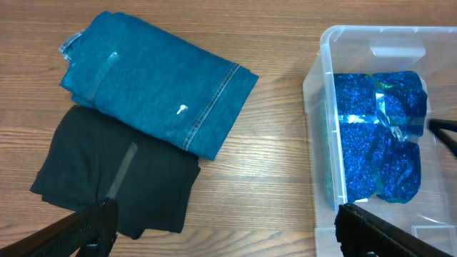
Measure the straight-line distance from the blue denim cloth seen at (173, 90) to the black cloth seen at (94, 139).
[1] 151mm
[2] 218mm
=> 1
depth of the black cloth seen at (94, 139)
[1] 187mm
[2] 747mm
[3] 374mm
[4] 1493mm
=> 3
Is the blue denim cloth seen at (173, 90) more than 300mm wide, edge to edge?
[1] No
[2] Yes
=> 1
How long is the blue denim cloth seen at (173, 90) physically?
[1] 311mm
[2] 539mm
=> 1
